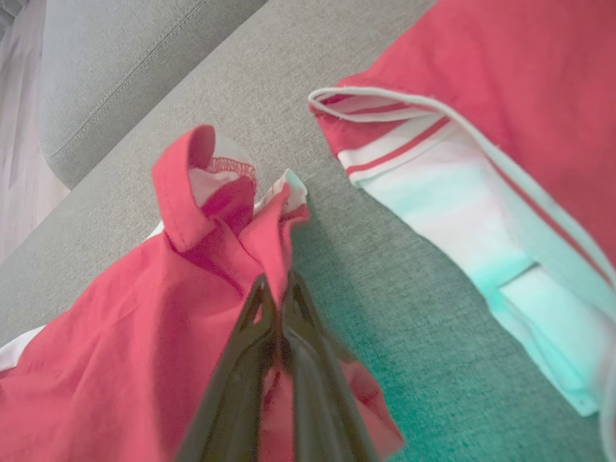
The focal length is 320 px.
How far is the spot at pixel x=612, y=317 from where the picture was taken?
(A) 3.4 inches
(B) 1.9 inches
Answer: A
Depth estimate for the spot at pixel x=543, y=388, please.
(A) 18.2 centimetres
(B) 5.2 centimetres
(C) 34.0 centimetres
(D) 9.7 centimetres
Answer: D
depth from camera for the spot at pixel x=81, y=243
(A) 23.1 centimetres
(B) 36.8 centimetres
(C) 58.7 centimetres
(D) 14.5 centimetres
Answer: A
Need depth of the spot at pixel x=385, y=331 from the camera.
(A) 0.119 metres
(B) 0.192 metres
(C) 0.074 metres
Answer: A
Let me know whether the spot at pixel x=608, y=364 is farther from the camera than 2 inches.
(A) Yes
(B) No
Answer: A
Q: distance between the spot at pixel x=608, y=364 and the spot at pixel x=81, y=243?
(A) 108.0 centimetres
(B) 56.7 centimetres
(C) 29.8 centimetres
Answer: C
